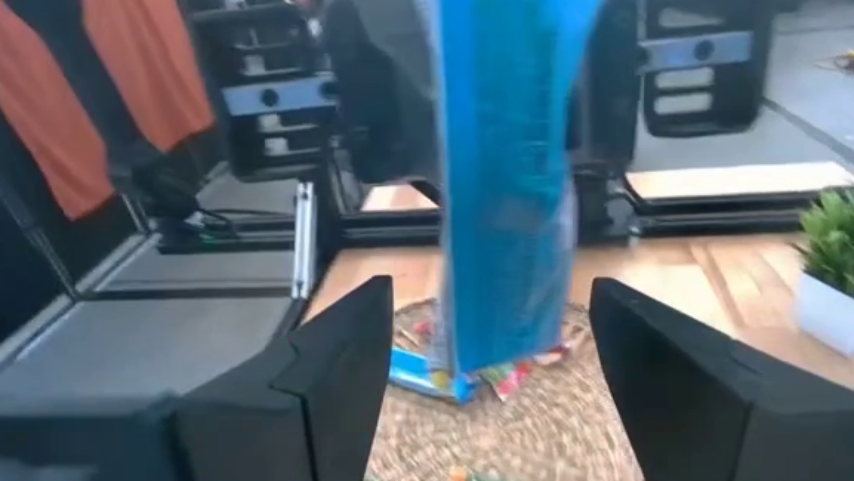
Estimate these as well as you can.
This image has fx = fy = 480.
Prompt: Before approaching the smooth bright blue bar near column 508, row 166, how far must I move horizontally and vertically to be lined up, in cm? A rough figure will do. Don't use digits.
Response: right zero centimetres / up three centimetres

